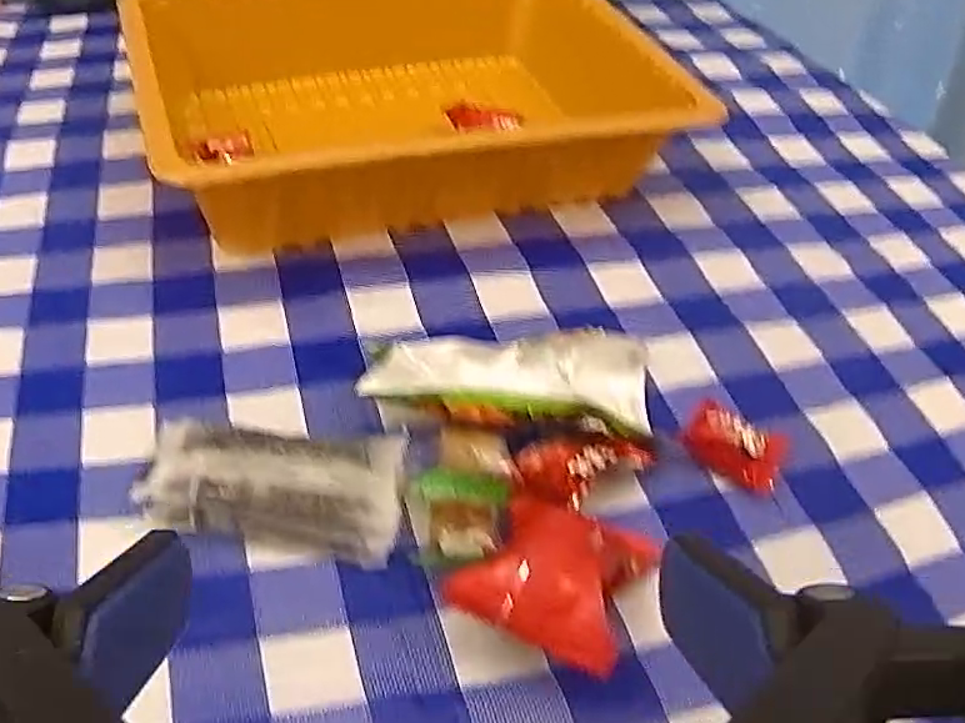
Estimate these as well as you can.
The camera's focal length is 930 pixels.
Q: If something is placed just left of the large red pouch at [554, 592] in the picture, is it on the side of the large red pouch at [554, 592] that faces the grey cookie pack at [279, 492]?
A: yes
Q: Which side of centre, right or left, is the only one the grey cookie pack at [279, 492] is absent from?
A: right
